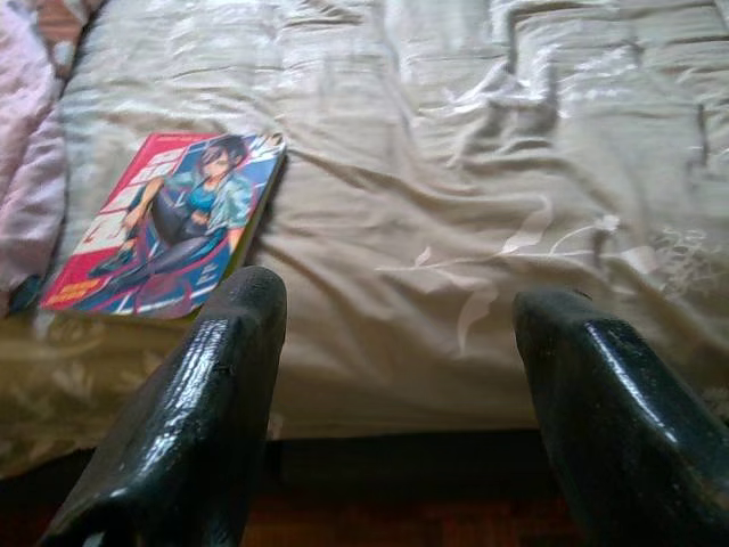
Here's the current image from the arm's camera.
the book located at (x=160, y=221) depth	0.39 metres
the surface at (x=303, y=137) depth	0.46 metres
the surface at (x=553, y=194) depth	0.38 metres
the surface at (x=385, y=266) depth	0.36 metres
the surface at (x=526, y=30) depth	0.56 metres
